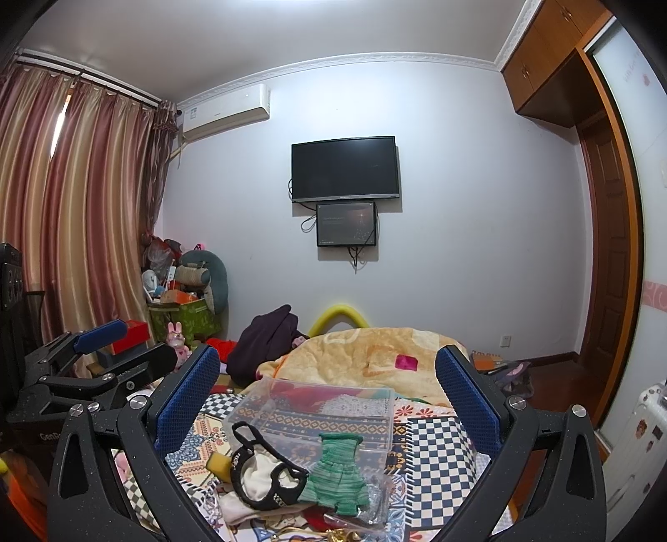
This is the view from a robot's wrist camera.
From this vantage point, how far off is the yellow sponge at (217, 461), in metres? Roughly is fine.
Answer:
Approx. 0.26 m.
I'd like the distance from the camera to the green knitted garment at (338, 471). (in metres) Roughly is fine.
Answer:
Approx. 0.24 m.
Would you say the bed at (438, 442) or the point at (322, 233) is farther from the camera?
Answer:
The point at (322, 233).
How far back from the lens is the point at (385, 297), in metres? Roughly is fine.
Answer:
Approx. 1.72 m.
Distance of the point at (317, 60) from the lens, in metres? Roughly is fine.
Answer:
Approx. 1.56 m.
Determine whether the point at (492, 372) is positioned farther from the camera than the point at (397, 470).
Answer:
Yes.
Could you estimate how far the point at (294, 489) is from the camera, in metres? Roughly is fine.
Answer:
Approx. 0.23 m.
